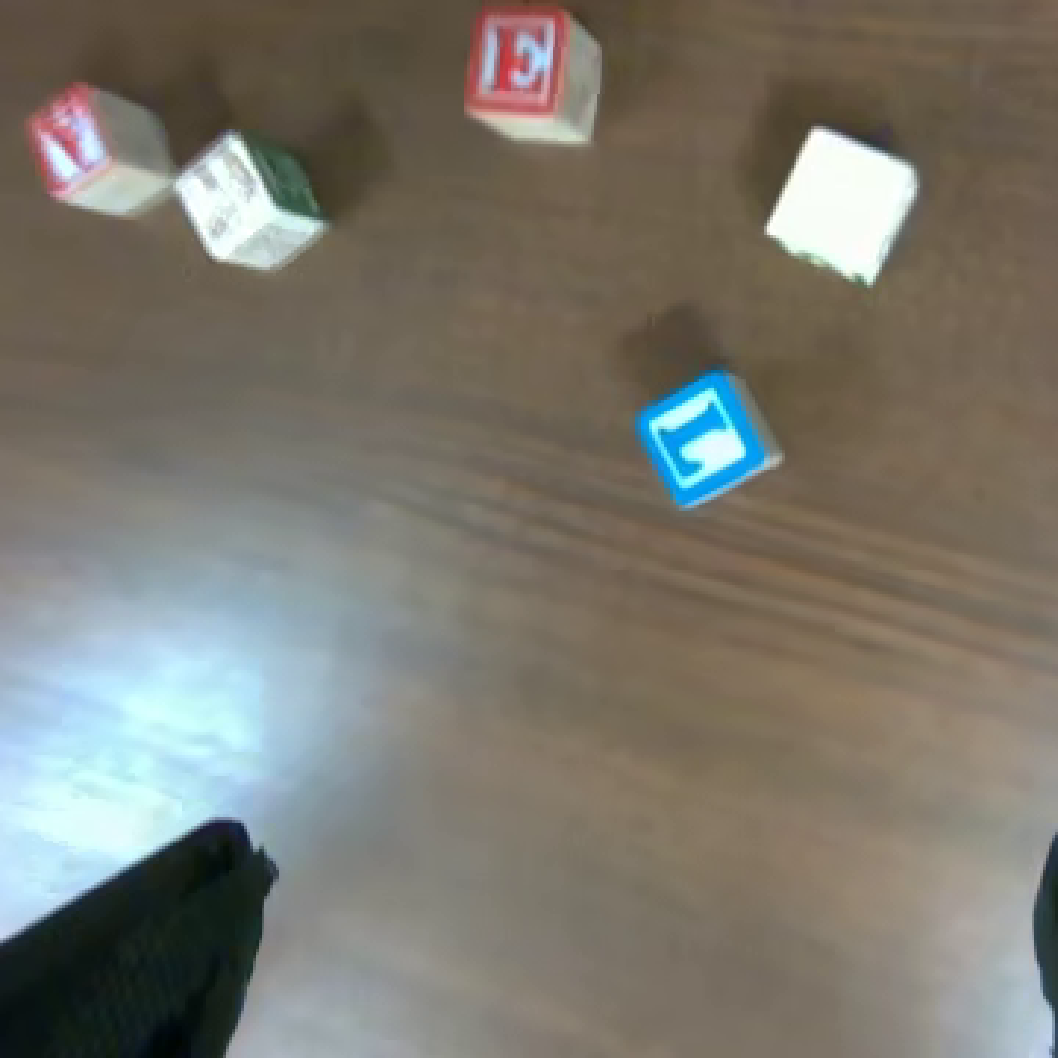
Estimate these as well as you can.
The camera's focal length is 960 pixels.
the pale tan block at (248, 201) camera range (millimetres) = 313
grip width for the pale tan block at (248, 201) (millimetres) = 44
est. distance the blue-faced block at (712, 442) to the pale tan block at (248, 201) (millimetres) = 176
